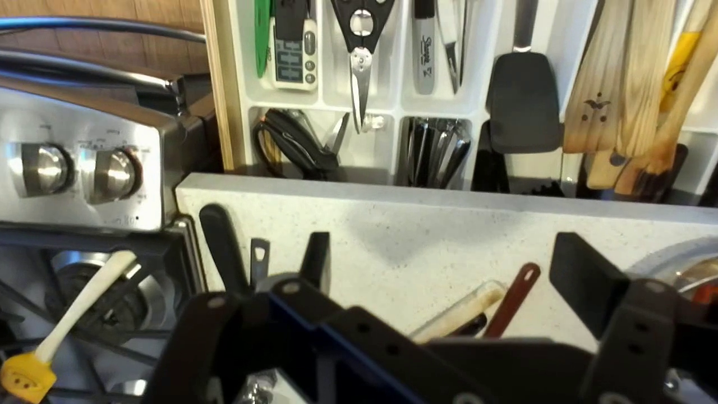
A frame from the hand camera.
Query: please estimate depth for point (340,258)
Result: 45.6 cm
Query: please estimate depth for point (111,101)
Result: 42.1 cm
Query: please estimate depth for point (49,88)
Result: 41.1 cm
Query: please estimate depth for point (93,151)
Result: 40.5 cm
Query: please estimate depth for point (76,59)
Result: 52.0 cm
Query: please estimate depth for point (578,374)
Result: 8.5 cm
